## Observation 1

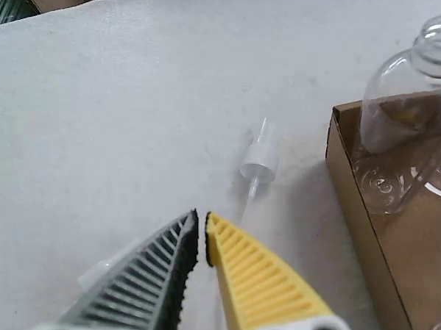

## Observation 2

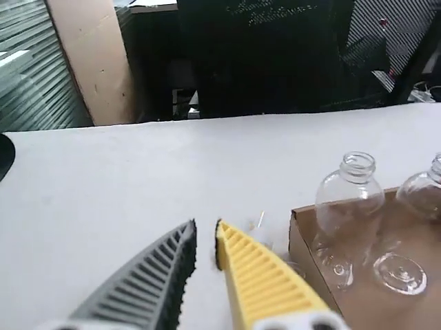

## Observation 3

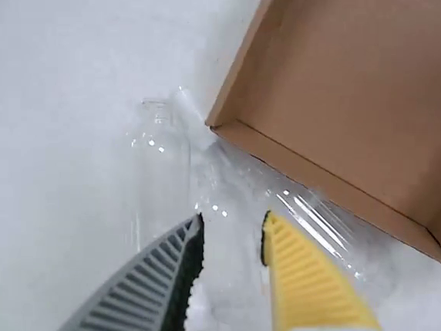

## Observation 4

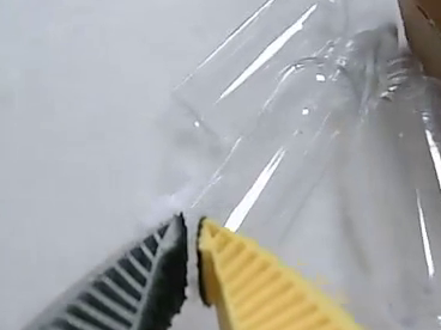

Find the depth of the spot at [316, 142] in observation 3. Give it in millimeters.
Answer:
222 mm
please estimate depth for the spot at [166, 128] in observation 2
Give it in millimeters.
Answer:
438 mm
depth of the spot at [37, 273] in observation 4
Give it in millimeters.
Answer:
291 mm
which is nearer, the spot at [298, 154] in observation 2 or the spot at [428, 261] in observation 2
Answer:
the spot at [428, 261] in observation 2
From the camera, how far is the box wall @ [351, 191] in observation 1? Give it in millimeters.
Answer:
178 mm
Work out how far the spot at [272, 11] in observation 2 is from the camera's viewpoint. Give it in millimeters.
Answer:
505 mm
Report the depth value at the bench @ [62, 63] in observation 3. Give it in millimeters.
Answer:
258 mm
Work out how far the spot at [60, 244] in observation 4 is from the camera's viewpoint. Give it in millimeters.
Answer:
293 mm
